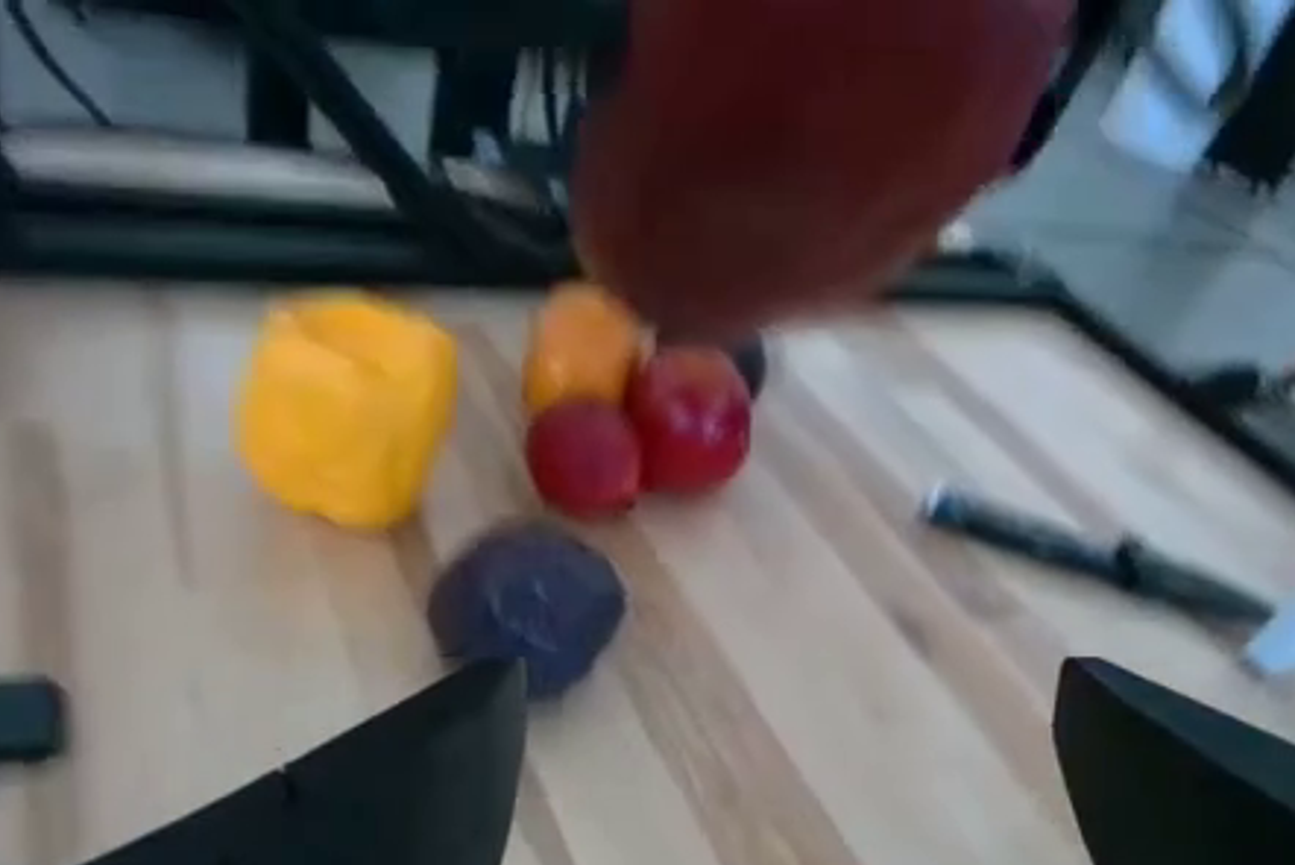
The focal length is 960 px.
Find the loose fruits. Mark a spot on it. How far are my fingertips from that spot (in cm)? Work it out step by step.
Where the fingertips would meet: pixel (797, 699), depth ≈ 10.9 cm
Loose fruits: pixel (807, 148), depth ≈ 11.3 cm
Ahead = object depth - fingertip depth = 11.3 - 10.9 = 0.4 cm
Right of the fingertips ≈ 0.2 cm
Down from the fingertips ≈ -6.4 cm
Straight-line distance = sqrt(ahead^2 + right^2 + down^2) = sqrt(0.4^2 + 0.2^2 + (-6.4)^2) = 6.4 cm
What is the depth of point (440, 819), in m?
0.082
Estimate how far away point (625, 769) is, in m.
0.310
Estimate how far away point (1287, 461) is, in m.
0.656
